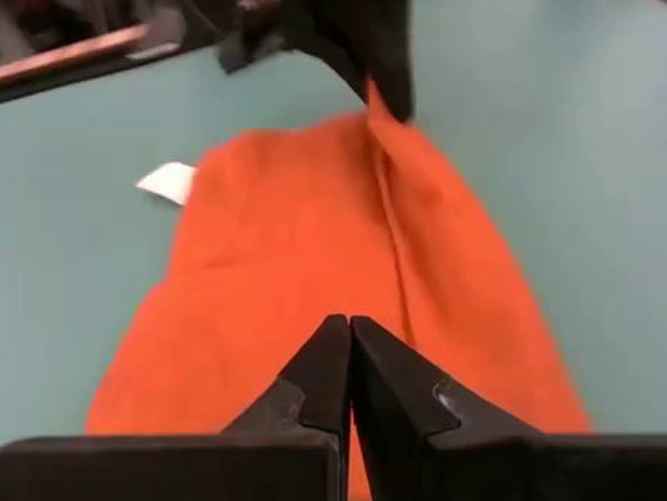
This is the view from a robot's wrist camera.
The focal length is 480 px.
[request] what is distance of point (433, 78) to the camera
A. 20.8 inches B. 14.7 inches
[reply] B.
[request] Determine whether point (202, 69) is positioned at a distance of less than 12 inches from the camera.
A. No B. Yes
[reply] A.
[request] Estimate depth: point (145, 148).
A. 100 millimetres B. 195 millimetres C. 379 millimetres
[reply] C.
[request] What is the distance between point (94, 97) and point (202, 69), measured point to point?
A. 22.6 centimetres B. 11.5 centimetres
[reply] B.
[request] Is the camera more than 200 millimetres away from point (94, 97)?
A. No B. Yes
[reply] B.
